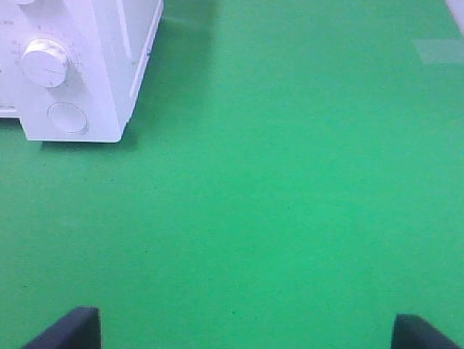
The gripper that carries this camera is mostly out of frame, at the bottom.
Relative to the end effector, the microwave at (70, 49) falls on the left.
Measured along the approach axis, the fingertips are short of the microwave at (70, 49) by 368 millimetres.
